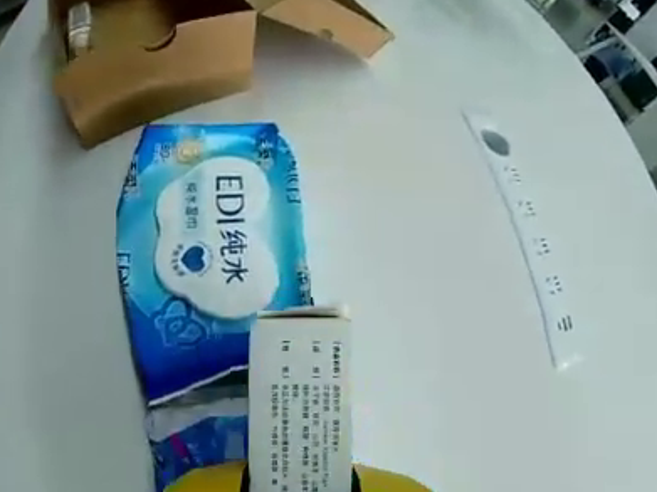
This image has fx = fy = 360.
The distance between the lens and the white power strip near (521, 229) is 327 mm.
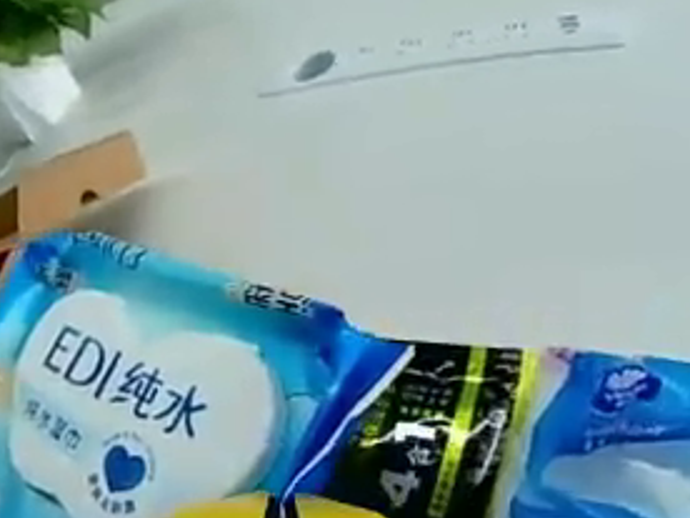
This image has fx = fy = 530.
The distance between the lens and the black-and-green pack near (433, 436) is 198 mm.
